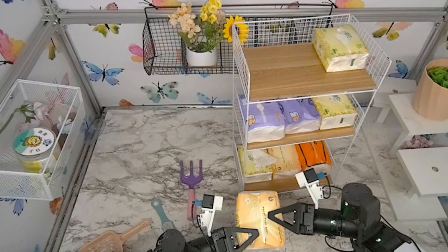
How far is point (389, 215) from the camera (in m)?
0.95
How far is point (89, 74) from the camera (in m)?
1.14
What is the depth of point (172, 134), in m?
1.16
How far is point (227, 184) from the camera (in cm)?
102.3
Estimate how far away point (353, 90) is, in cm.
70.6
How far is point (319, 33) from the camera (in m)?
0.76
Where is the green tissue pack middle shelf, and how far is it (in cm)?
(340, 111), 80.2 cm
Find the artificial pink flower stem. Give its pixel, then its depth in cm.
(34, 113), 76.5 cm
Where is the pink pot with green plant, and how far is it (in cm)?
(444, 86), 79.2 cm
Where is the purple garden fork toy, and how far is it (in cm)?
(192, 180), 102.6 cm
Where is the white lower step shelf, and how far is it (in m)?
(432, 171), 0.863 m
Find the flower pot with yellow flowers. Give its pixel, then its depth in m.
(199, 31), 0.867 m
